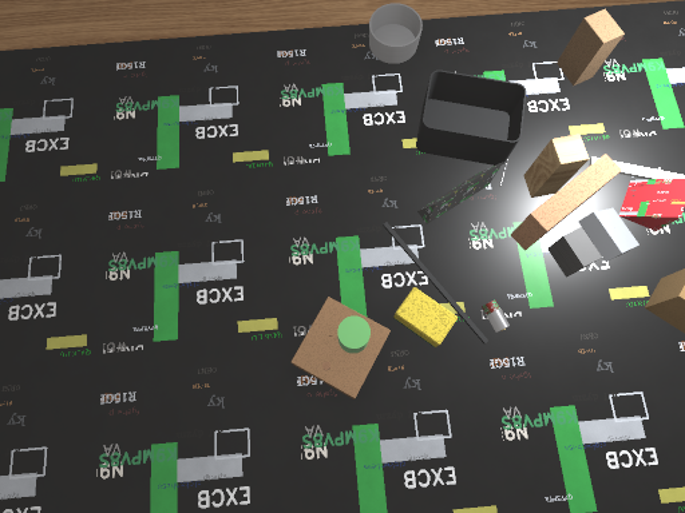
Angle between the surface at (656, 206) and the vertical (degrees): 45
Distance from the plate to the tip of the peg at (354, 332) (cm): 6.7
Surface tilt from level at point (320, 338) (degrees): 0
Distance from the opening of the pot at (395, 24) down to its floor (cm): 5.0
